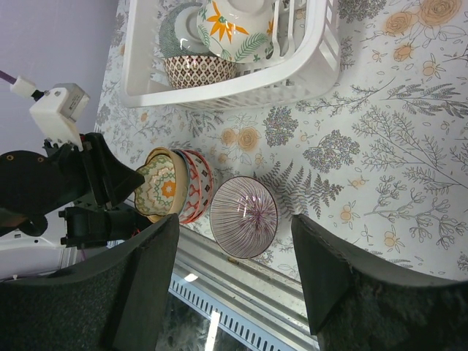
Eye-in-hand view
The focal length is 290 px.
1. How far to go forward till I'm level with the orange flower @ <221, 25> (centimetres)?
31 cm
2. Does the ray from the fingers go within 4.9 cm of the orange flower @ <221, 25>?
yes
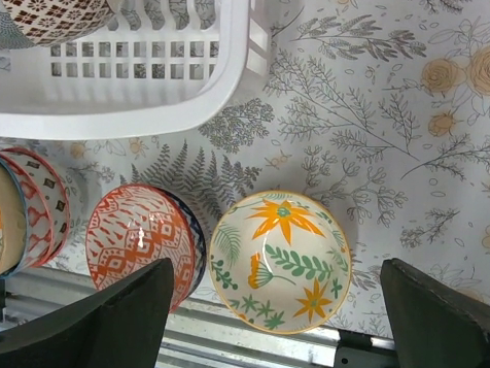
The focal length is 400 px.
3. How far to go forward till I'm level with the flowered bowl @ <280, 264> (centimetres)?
12 cm
